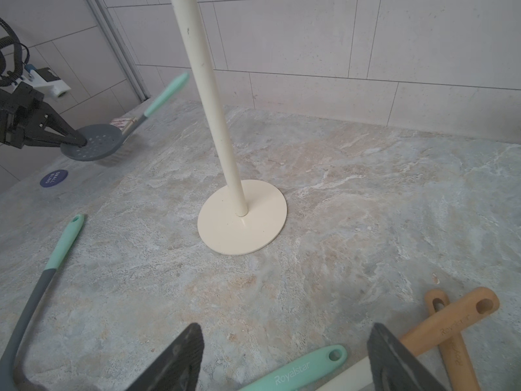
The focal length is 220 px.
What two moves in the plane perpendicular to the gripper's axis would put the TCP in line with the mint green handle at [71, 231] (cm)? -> Left: 34.8 centimetres, then down: 10.3 centimetres.
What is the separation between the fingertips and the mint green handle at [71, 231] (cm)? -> 43.3 centimetres.
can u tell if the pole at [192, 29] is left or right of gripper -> Left.
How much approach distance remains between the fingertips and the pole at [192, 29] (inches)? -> 6.1 inches.
